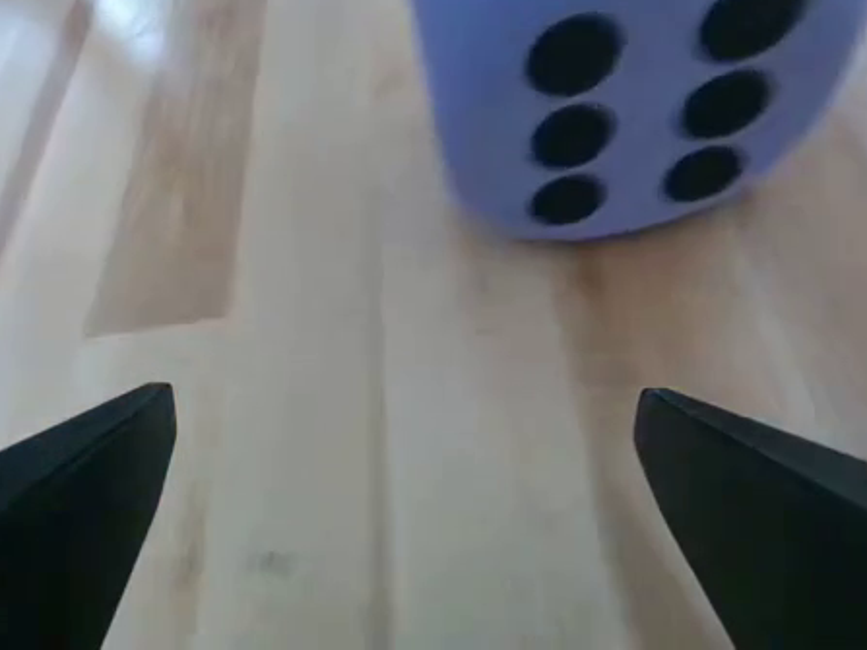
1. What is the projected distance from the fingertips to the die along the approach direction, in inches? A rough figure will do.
1 inch
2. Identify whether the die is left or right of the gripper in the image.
right
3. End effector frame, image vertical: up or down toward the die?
up
